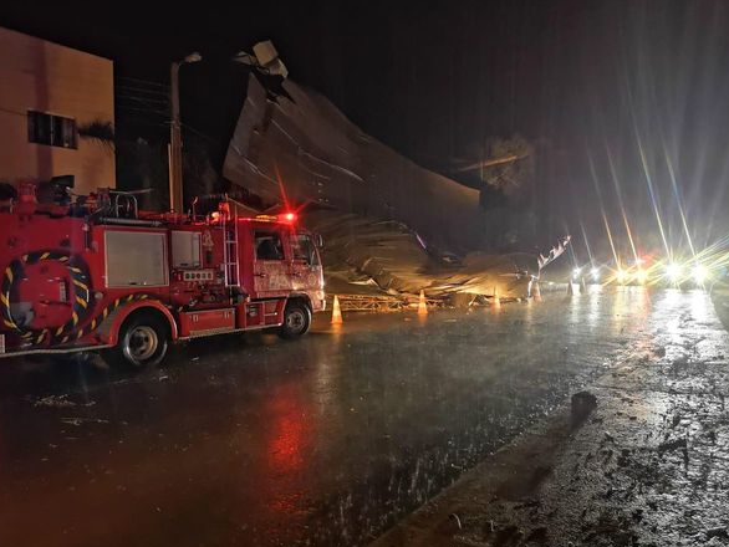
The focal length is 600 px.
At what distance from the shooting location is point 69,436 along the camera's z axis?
580 centimetres

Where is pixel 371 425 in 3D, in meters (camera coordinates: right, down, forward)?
(0.07, 1.54, 6.05)

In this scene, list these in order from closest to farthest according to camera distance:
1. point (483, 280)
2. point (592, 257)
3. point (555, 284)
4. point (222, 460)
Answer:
point (222, 460)
point (483, 280)
point (555, 284)
point (592, 257)

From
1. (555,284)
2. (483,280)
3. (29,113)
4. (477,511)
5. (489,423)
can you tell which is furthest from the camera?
(555,284)

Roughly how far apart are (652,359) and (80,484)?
27.1 feet

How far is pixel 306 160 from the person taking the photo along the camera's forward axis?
23780 mm

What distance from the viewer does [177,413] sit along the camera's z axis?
663cm

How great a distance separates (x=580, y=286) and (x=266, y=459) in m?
25.6

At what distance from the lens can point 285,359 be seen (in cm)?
999

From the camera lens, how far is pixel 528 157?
39.6 m

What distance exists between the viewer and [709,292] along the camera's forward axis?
24589 mm

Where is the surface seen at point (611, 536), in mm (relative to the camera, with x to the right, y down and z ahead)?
(1478, 1574, 3586)

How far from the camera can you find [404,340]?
39.2 ft

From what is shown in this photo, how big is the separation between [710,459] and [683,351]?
5.87 metres

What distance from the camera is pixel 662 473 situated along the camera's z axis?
461 centimetres

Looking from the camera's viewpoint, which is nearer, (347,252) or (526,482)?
(526,482)

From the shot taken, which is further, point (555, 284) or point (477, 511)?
point (555, 284)

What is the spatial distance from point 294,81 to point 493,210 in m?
17.3

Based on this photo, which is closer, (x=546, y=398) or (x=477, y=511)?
(x=477, y=511)

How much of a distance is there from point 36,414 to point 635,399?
6.79 m

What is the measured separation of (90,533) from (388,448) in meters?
2.52

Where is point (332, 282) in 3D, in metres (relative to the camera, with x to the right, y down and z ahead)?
(-0.96, 0.28, 18.22)

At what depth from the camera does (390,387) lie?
25.4 feet
